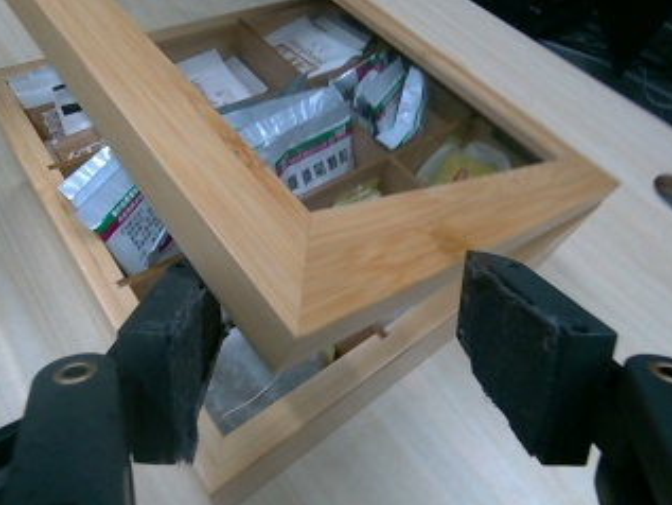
If I drew a straight line from the spot at pixel (x=15, y=213) to the spot at pixel (x=651, y=22), how long would it be?
A. 179 centimetres
B. 264 centimetres
C. 121 centimetres
D. 82 centimetres
A. 179 centimetres
Please compare the spot at pixel (x=15, y=213) and the spot at pixel (x=651, y=22) and say which is nearer to the camera.
A. the spot at pixel (x=15, y=213)
B. the spot at pixel (x=651, y=22)
A. the spot at pixel (x=15, y=213)
depth of the spot at pixel (x=410, y=310)
A. 32 centimetres
B. 18 centimetres
B. 18 centimetres
Estimate depth: the spot at pixel (x=363, y=380).
A. 10 centimetres
B. 16 centimetres
B. 16 centimetres
How far from the camera would you say the spot at pixel (x=1, y=225) is?
A. 37 centimetres
B. 25 centimetres
B. 25 centimetres
Guess how far the spot at pixel (x=448, y=391) is from the lens.
A. 25 centimetres
B. 13 centimetres
A. 25 centimetres
